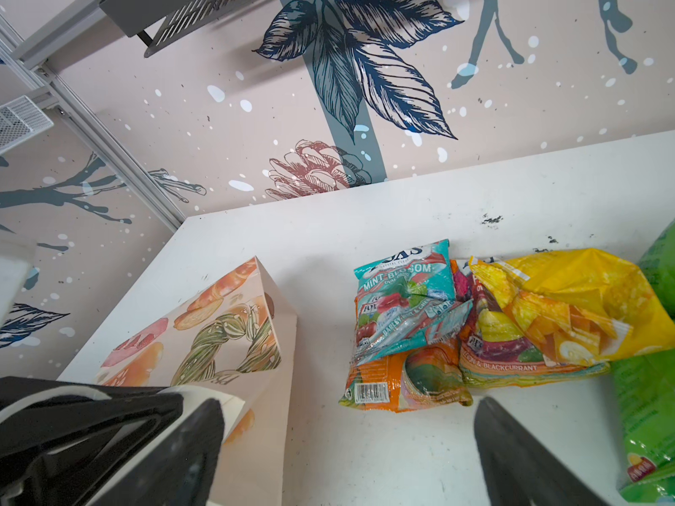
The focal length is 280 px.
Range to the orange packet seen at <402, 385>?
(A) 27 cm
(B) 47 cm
A
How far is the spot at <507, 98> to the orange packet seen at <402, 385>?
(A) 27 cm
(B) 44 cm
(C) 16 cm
B
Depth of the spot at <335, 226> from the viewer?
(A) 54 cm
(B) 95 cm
A
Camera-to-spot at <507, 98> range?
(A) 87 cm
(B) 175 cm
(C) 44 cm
C
